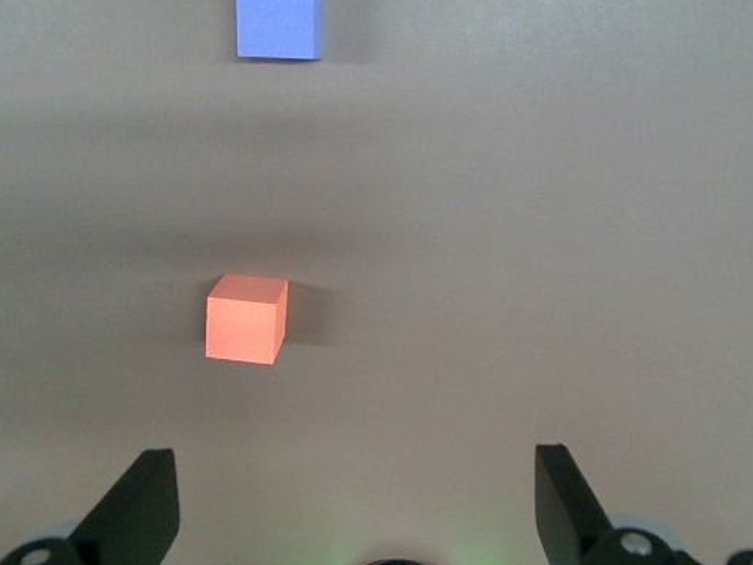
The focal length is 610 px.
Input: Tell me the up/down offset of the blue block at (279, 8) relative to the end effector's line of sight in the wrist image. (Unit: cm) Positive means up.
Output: 19.5
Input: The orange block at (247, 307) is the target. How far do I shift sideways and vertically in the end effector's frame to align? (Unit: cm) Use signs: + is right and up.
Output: -11.6, -4.6
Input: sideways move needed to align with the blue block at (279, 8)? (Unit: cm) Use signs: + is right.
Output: -7.5
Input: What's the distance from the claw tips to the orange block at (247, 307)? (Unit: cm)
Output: 38.8
